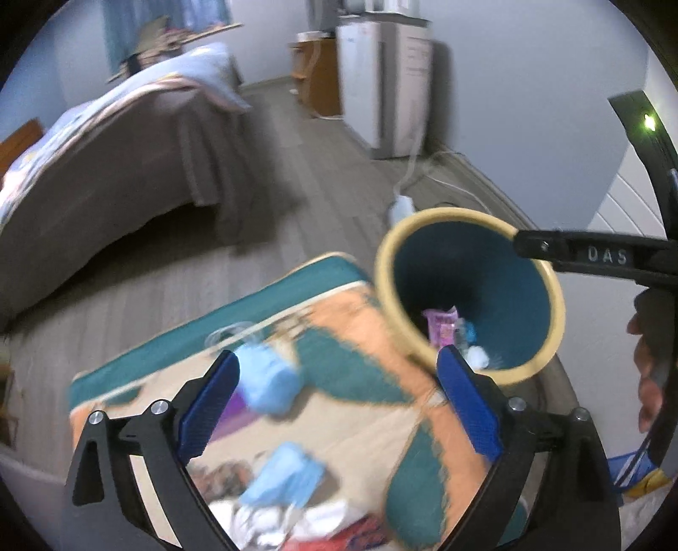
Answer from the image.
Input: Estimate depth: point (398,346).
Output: Around 26.1 cm.
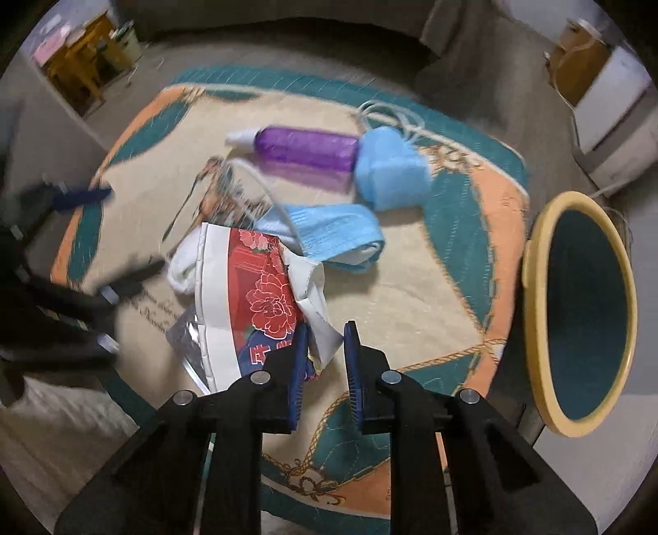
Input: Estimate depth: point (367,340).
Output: Around 16.7 cm.
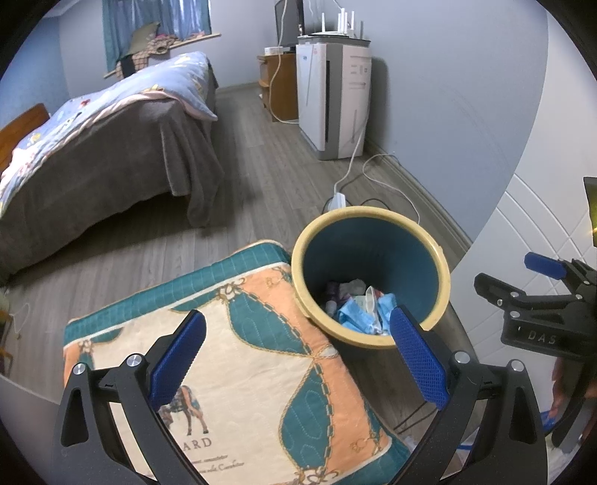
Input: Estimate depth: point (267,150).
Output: Around 112.9 cm.
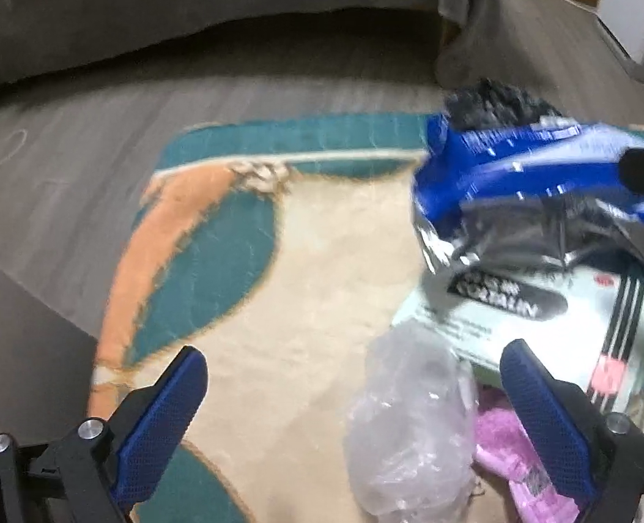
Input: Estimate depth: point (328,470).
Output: Around 17.0 cm.
